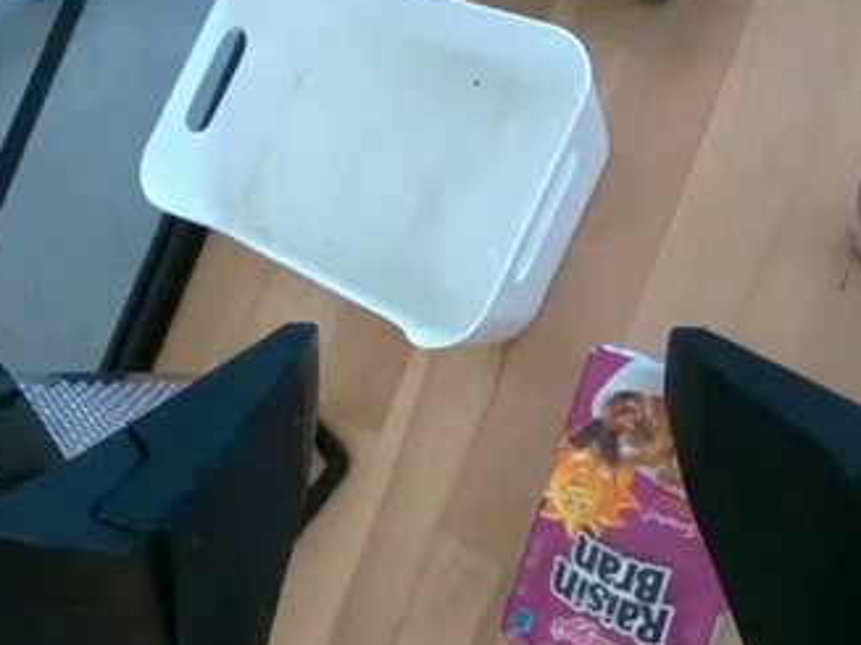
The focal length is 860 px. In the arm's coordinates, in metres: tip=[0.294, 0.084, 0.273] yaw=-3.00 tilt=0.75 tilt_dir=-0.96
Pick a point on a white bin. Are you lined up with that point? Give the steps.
White bin: pixel (377, 140)
Spot straight below the gripper: (697, 447)
Offset right in the image ≈ -0.146 m
Offset up in the image ≈ 0.159 m
Image right, in the arm's axes = (cos(yaw), sin(yaw)) = (cos(-3.00), sin(-3.00)) = (-0.990, -0.141)
Image up, in the arm's axes = (-sin(yaw), cos(yaw)) = (0.141, -0.990)
Move = offset right × image right + offset up × image up = -0.146 × (-0.990, -0.141) + 0.159 × (0.141, -0.990) = (0.167, -0.137) m
Target = tip + move = (0.294, 0.084) + (0.167, -0.137) = (0.461, -0.053) m
Distance to move = √(0.167² + (-0.137)²) = 0.216 m
Lined up (within 0.02 m)? 0.216 ≥ 0.02, so no
